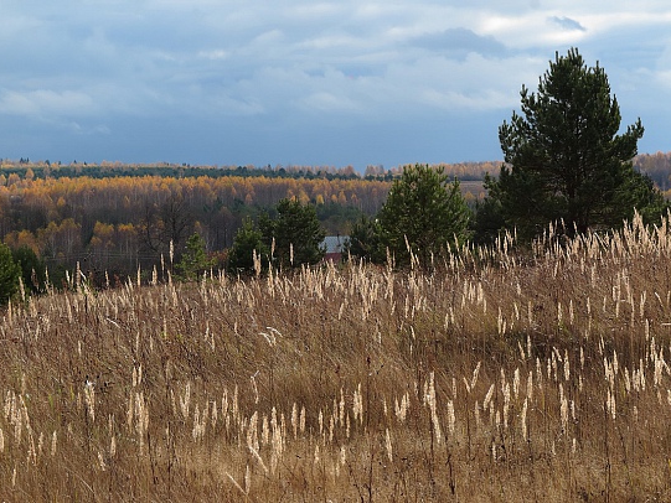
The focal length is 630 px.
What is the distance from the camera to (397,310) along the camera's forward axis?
711 cm

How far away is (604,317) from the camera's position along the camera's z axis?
21.2 ft

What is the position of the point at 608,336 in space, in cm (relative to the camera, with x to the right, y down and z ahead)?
(263, 82, 615)

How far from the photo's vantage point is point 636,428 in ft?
14.4

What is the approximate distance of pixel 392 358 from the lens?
581 cm

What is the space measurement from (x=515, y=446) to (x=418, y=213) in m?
17.9

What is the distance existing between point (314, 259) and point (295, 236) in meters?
1.97

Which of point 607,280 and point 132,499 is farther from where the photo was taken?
point 607,280

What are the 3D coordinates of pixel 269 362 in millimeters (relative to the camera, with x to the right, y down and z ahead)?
(-610, 1029, 5853)

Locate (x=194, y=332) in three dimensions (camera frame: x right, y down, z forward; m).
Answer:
(-1.52, 0.87, 6.78)

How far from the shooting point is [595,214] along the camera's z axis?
20.9 meters

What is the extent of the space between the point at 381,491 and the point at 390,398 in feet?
4.66

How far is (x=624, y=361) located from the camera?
584cm

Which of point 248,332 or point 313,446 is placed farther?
point 248,332

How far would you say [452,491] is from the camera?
3.50 meters

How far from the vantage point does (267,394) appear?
5361mm

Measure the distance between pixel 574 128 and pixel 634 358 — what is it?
53.1 ft

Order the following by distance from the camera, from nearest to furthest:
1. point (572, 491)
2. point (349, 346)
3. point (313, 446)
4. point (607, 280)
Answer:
point (572, 491)
point (313, 446)
point (349, 346)
point (607, 280)

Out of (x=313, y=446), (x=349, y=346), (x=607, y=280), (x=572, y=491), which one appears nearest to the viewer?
(x=572, y=491)

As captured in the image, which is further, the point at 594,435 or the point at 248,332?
the point at 248,332

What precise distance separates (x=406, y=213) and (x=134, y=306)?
1508 cm

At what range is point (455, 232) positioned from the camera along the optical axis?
2251cm

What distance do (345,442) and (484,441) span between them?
38.5 inches
